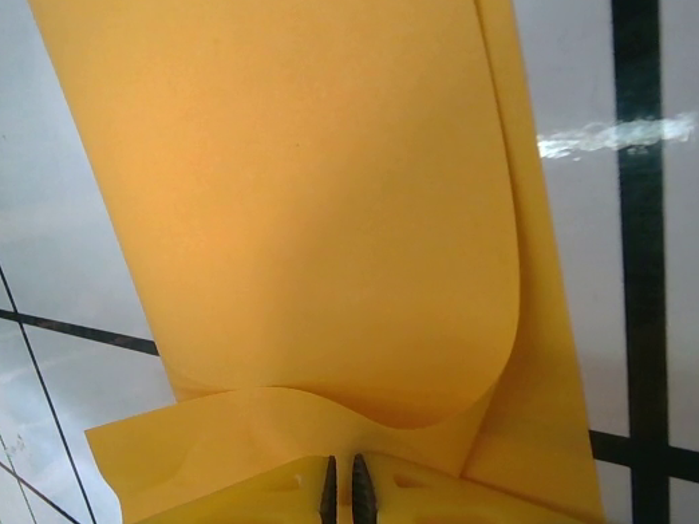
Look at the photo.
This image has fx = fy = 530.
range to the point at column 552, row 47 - 2.1 in
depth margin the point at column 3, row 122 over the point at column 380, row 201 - 2.7 in
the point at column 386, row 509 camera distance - 2.7 in
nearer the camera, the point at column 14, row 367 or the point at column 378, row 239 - the point at column 378, row 239
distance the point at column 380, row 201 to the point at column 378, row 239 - 0.2 in
